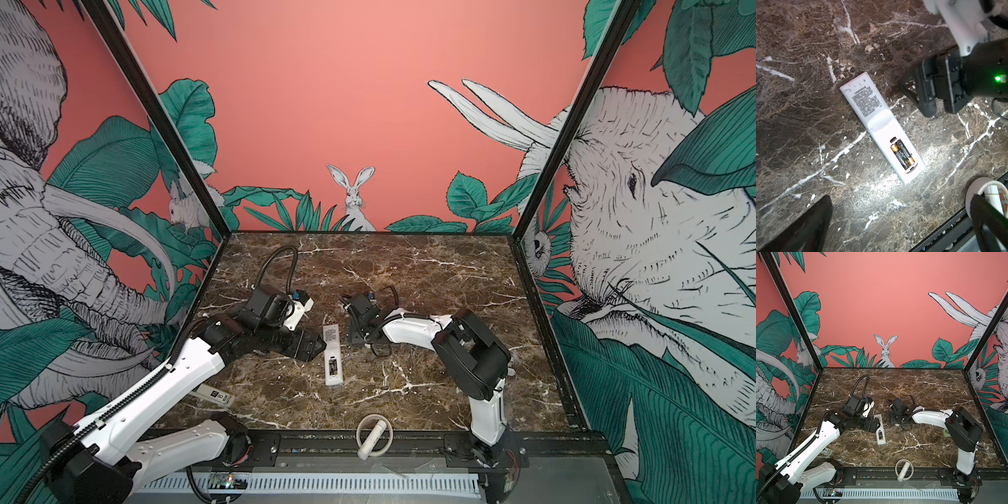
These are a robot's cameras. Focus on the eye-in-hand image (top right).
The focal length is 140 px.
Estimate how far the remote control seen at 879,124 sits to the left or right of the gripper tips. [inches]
left: 1.2 in

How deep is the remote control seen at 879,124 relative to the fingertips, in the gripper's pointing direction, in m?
0.139 m

